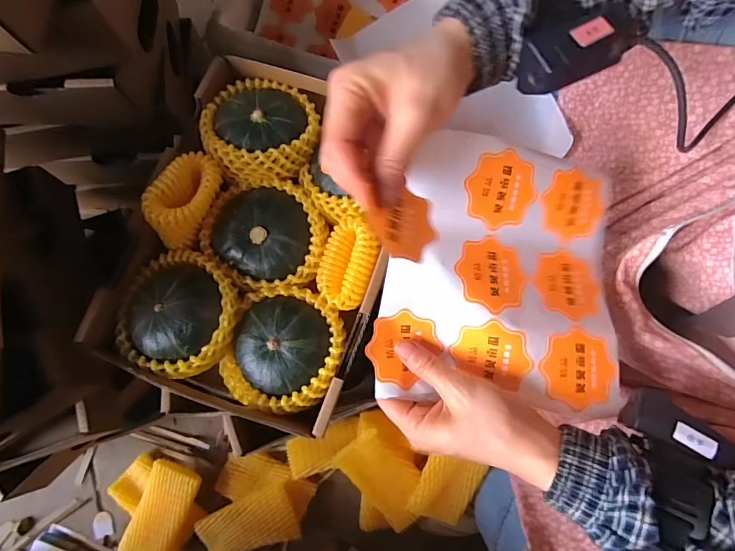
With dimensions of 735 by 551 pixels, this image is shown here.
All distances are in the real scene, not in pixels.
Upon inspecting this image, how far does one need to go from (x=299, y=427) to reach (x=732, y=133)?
1.419ft

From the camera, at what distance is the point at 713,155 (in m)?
0.367

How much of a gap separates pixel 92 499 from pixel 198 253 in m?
0.420

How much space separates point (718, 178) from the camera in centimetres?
37.5

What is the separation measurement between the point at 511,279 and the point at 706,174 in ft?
0.716

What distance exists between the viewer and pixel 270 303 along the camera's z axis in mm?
376

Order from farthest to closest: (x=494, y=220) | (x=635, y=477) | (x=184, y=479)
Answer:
(x=184, y=479) → (x=494, y=220) → (x=635, y=477)

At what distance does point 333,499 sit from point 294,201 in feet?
1.315

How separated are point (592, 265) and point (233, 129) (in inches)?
13.18

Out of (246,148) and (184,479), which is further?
(184,479)

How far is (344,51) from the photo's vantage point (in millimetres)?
503

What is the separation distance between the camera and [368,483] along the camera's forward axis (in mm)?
494

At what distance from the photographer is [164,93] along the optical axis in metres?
0.489

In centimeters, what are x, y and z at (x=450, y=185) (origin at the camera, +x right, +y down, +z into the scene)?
(6.2, -6.7, 31.8)

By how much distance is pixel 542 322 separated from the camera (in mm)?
319

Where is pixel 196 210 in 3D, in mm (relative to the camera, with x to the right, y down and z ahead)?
(-147, -56, 369)

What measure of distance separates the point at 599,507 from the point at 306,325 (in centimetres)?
24.3

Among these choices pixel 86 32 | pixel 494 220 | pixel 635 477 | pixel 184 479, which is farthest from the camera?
pixel 184 479

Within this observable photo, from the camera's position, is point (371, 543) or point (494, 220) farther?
point (371, 543)

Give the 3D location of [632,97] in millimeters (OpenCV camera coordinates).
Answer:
(249, -168, 402)

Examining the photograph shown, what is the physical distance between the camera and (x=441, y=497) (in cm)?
48.7

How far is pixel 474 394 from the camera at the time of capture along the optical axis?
294 mm

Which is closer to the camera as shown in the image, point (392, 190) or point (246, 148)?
point (392, 190)
